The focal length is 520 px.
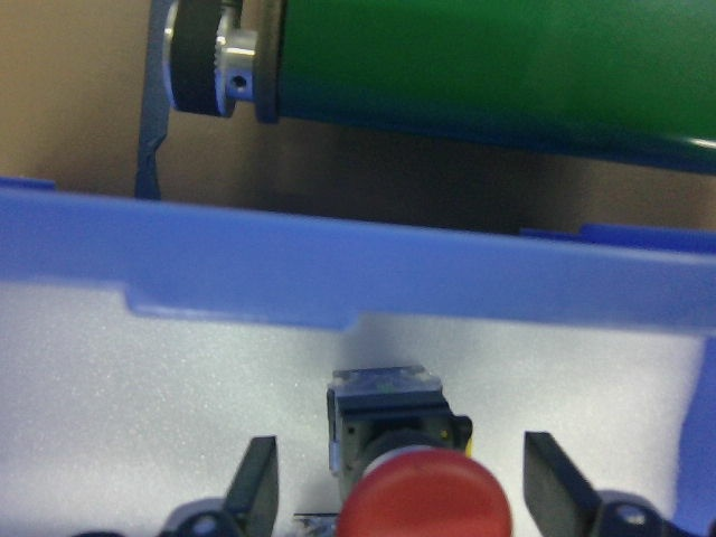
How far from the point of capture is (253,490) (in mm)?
136

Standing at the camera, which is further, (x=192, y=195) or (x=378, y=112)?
(x=192, y=195)

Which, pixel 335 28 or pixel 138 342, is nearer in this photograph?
pixel 335 28

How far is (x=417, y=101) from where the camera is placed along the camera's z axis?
136 millimetres

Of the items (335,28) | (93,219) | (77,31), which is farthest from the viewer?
(77,31)

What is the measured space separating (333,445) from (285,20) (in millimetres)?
133

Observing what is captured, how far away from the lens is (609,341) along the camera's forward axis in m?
0.21

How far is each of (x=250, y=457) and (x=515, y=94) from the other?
4.87 inches

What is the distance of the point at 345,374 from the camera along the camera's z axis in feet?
0.67

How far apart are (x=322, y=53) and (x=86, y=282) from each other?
0.09 meters

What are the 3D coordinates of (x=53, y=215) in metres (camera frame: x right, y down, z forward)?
(-0.040, -0.007, 0.067)

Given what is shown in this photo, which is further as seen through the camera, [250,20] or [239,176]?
[239,176]

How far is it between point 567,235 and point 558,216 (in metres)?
0.03

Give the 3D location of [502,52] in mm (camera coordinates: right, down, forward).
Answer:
(36, -55, 133)

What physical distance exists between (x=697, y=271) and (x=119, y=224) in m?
0.08

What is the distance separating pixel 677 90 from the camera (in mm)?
138

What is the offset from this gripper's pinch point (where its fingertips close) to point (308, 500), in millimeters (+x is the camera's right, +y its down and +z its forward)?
(-33, 37, 52)

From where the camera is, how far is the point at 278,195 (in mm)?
201

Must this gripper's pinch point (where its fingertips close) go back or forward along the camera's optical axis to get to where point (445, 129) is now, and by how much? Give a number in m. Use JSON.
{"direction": "back", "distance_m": 0.018}

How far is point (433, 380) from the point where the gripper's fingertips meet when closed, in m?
0.04

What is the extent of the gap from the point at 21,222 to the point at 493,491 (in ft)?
0.39

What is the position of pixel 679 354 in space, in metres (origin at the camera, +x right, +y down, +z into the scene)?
(0.130, 0.035, 0.211)

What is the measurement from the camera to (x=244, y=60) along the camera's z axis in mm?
130

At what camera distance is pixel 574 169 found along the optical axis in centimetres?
20.8

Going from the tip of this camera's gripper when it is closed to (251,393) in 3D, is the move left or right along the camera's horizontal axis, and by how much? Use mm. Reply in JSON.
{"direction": "left", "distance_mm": 55}

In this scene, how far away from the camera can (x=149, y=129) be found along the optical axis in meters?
0.20

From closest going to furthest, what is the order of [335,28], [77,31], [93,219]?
[93,219], [335,28], [77,31]
